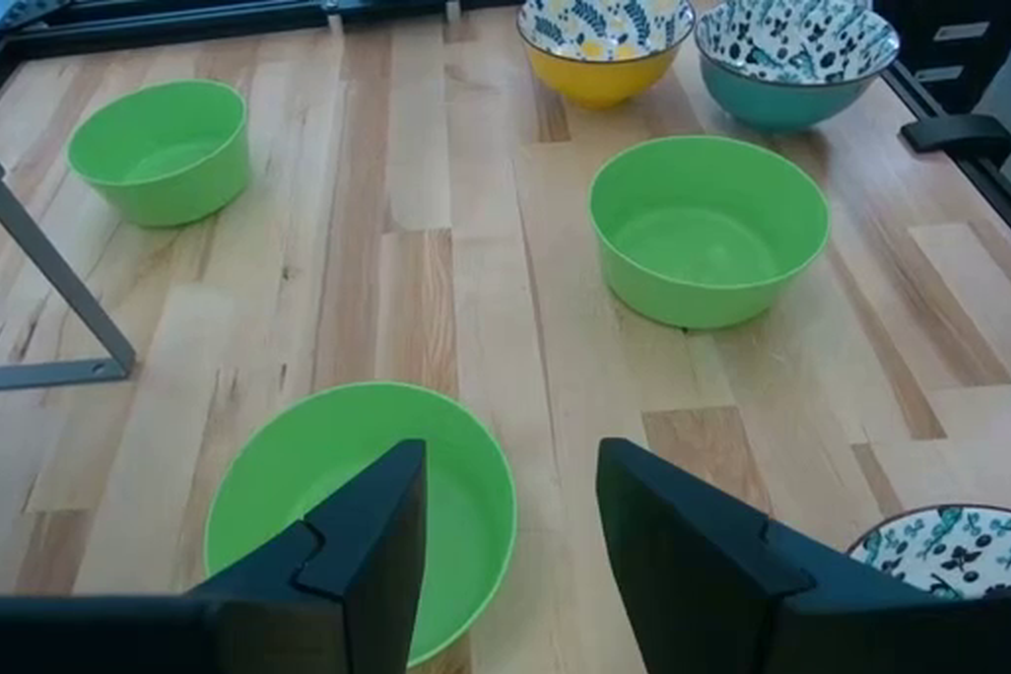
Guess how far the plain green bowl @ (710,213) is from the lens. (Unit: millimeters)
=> 383 mm.
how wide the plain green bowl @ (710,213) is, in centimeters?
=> 11.6 cm.
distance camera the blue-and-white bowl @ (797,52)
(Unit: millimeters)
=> 446 mm.
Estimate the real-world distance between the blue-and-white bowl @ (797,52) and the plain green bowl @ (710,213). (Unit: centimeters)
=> 16.8 cm.
